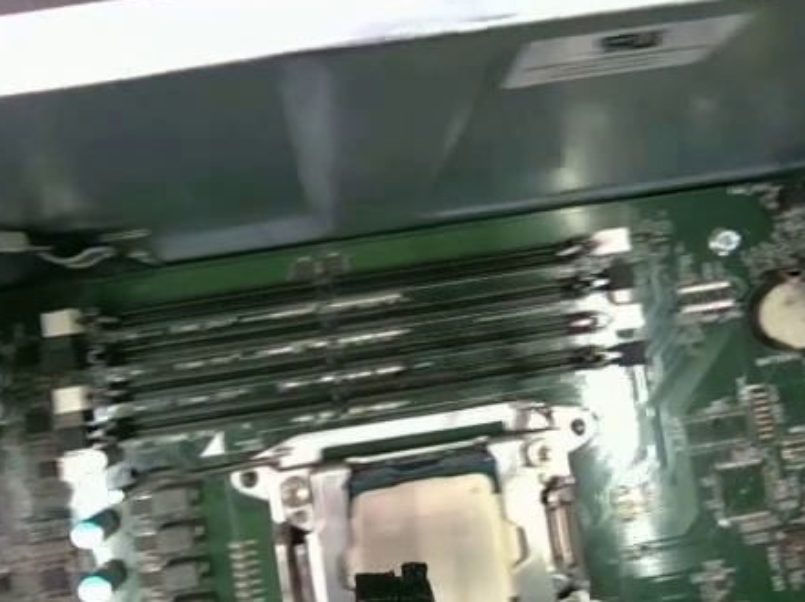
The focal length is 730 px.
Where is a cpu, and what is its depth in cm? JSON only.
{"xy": [433, 537], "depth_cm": 19.6}
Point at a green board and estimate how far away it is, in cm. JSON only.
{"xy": [721, 422], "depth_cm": 20.9}
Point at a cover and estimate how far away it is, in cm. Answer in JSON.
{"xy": [563, 520], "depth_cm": 20.0}
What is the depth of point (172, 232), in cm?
18.6
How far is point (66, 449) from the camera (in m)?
0.186
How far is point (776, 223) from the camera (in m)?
0.212
